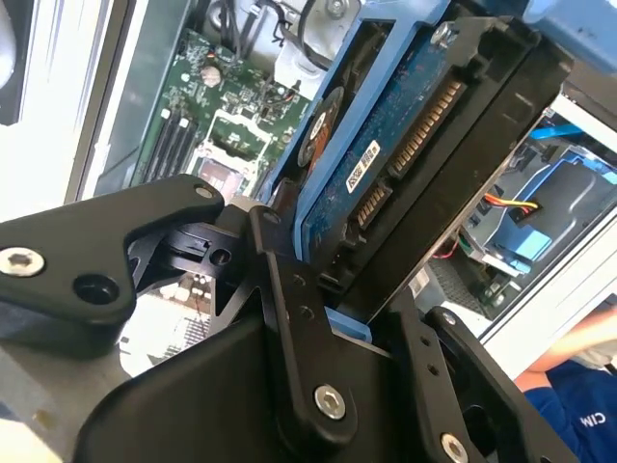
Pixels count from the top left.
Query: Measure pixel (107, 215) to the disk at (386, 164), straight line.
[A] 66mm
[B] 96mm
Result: [A] 66mm
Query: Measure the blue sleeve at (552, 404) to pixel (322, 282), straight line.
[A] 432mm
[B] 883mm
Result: [B] 883mm
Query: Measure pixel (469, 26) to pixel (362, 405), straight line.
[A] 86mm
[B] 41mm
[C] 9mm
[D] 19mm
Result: [A] 86mm
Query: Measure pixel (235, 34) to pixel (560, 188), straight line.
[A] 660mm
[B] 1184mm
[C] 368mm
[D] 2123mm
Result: [C] 368mm
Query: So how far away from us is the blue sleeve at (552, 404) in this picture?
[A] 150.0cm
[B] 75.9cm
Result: [B] 75.9cm
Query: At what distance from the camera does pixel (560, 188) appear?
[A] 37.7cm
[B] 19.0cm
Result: [A] 37.7cm
